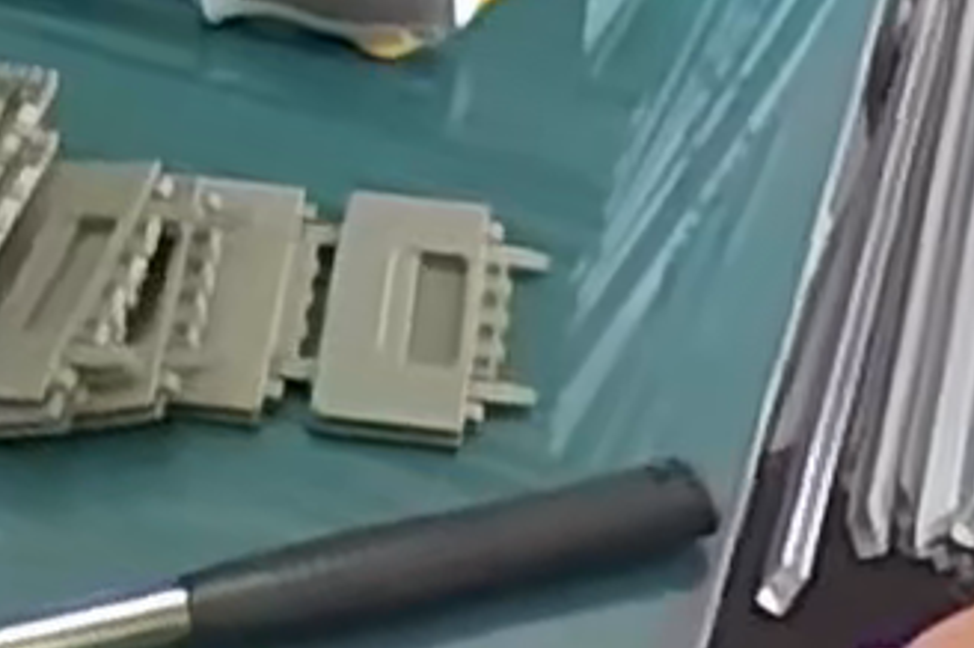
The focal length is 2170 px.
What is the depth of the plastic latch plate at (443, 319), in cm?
59.2
